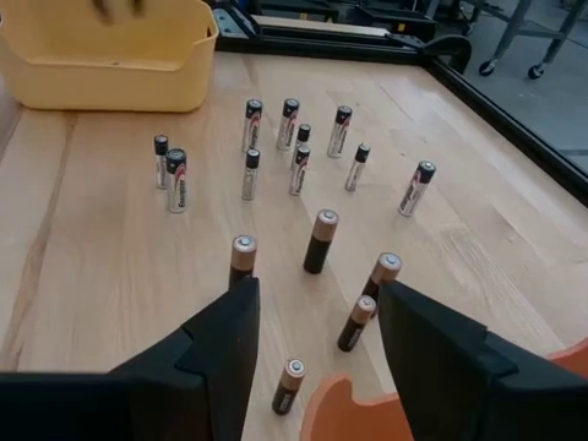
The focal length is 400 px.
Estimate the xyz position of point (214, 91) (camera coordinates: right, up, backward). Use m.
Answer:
(-0.088, 0.142, -0.435)

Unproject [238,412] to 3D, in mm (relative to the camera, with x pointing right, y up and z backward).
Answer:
(-11, -39, -80)

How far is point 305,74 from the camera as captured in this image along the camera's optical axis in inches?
20.25

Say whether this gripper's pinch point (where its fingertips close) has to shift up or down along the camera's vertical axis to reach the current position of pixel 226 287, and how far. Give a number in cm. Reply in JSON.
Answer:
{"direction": "down", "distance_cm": 2.2}

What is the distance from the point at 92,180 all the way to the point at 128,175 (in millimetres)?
26

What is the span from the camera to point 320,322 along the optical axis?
23.5cm

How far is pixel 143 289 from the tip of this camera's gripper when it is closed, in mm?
157

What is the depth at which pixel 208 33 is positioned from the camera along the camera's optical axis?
407 mm

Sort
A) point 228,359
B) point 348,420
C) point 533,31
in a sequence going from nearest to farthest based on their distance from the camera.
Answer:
point 228,359, point 348,420, point 533,31

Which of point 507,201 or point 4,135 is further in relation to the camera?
point 507,201

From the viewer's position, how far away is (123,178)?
0.303 metres

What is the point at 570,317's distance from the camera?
273 mm

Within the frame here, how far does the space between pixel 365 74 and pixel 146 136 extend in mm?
330

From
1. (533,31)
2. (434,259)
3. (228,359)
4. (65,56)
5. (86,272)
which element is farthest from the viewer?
(533,31)

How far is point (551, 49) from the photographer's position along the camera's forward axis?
2.948 m

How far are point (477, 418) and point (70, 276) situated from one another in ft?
0.761

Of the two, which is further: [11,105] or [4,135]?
[11,105]

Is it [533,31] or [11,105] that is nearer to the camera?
[11,105]

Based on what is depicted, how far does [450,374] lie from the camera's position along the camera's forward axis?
2.74 inches

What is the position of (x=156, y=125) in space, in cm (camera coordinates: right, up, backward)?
(-12.9, 8.8, -36.5)

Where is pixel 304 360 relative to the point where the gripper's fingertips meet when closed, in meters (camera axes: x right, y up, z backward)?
(-0.003, -0.057, -0.106)

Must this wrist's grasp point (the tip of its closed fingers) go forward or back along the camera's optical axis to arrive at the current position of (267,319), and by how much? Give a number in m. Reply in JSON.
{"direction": "forward", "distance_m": 0.122}

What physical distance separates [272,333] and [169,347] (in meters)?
0.165

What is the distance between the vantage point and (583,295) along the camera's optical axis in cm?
29.2

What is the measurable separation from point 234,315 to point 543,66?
12.155 ft

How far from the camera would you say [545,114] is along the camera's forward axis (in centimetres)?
252.3

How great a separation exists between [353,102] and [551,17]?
12.471 feet
